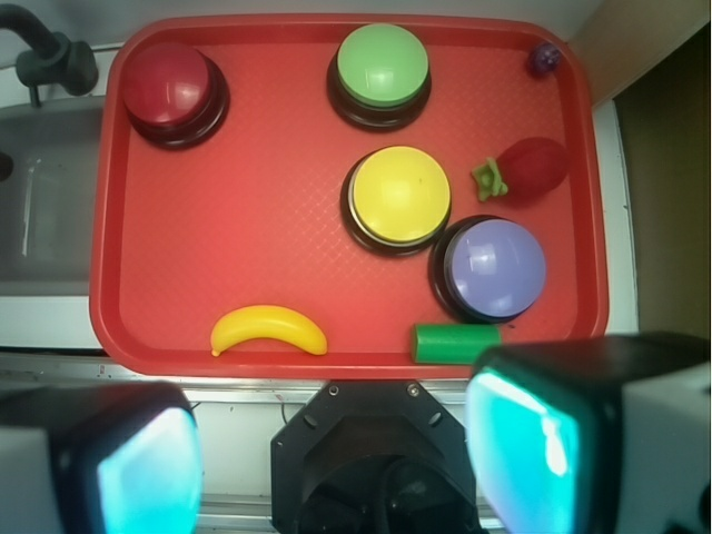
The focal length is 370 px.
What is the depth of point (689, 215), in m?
0.252
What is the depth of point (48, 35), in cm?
25.2
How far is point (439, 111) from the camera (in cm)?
30.4
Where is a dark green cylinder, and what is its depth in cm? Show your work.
Pixel: (453, 344)
Endpoints: (457, 324), (457, 364)
Apparent span = 364 − 324 = 40 px
Actual span ≈ 2.9 cm
Depth = focal length × actual span ÷ apparent span = 370 × 2.9 ÷ 40 = 26.8 cm
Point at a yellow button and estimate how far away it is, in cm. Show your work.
Pixel: (398, 196)
Endpoints: (352, 194), (450, 194)
Apparent span = 450 − 352 = 98 px
Actual span ≈ 7.0 cm
Depth = focal length × actual span ÷ apparent span = 370 × 7.0 ÷ 98 = 26.4 cm
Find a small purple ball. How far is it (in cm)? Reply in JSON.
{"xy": [544, 58], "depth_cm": 29.1}
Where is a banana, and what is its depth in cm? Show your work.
Pixel: (272, 330)
Endpoints: (212, 331), (320, 330)
Apparent span = √((320 − 212)² + (331 − 330)²) = 108 px
Actual span ≈ 7.9 cm
Depth = focal length × actual span ÷ apparent span = 370 × 7.9 ÷ 108 = 27.1 cm
